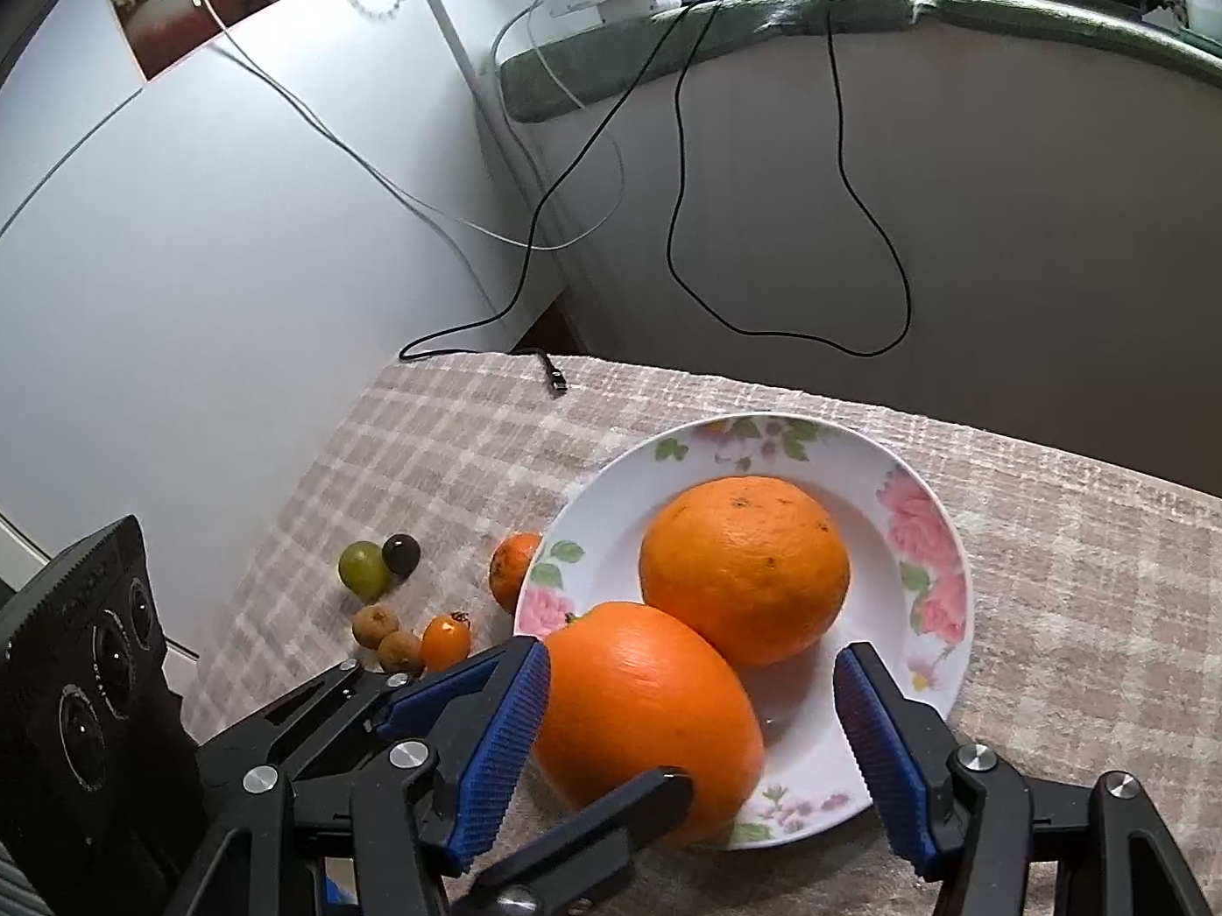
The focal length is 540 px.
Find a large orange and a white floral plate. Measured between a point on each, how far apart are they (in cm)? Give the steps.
Large orange: pixel (745, 560), depth: about 16.4 cm
White floral plate: pixel (910, 580), depth: about 19.3 cm
Gap across the image: about 6.8 cm
Depth gap = 19.3 - 16.4 = 2.9 cm
Total distance = sqrt(gap across the image^2 + depth gap^2) = sqrt(6.8^2 + 2.9^2) = 7.4 cm
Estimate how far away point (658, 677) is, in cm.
13.7
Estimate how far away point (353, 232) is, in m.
0.39
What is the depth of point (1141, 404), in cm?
41.8
